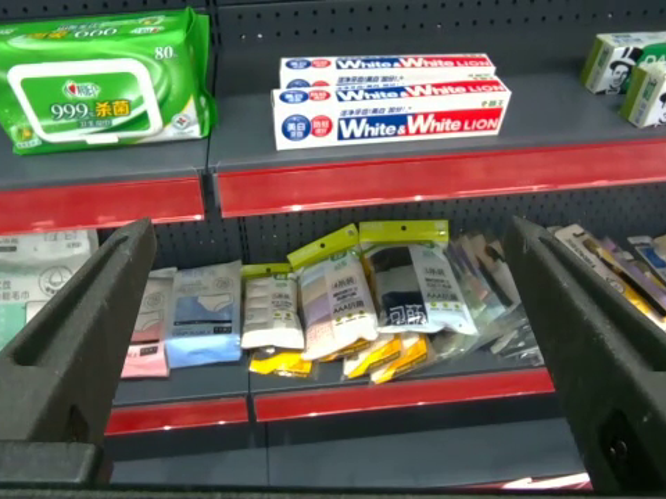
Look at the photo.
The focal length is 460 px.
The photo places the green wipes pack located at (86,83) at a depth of 37cm.
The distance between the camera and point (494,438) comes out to 106cm.
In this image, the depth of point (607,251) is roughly 91cm.
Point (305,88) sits 42cm from the camera.
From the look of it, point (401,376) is 72cm from the camera.
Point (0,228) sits 38cm from the camera.
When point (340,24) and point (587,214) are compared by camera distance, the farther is point (587,214).
